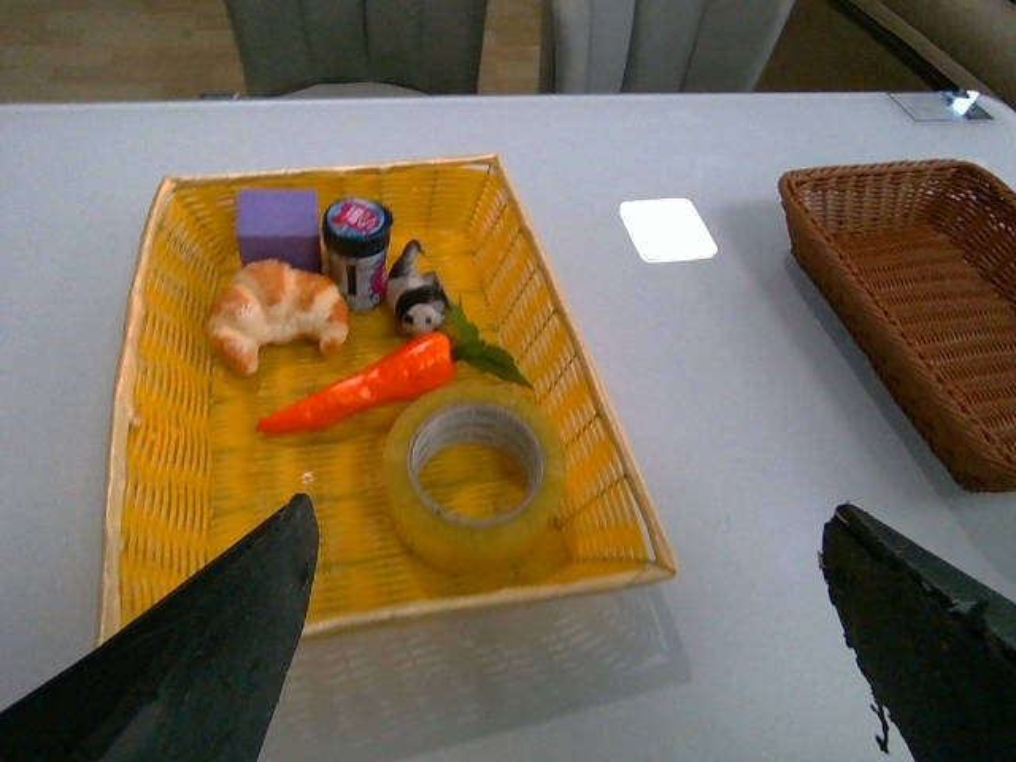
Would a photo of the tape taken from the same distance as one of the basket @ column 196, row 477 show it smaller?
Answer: Yes
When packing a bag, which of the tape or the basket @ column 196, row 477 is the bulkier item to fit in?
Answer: The basket
